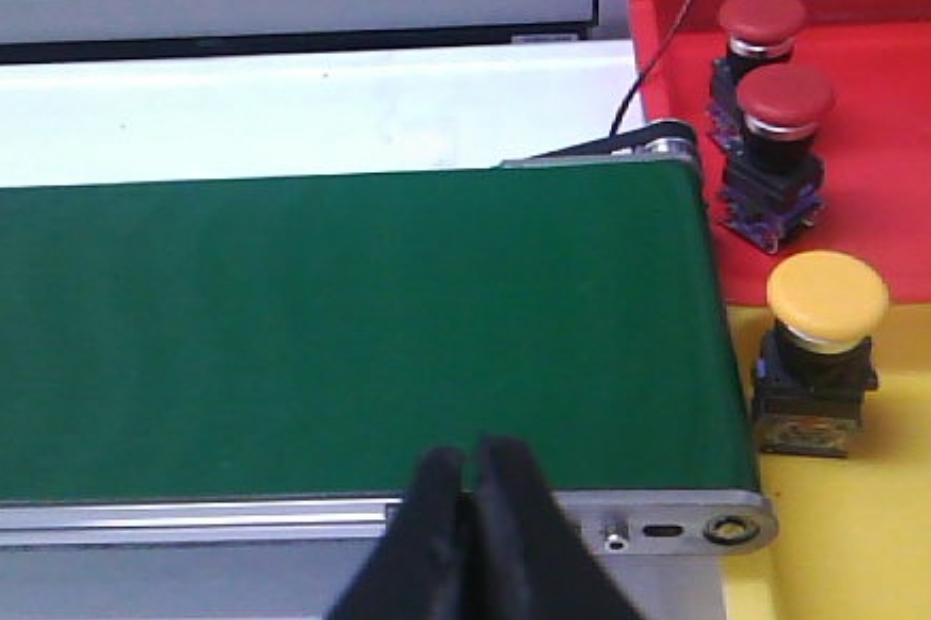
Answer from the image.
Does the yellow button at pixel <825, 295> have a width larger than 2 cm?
yes
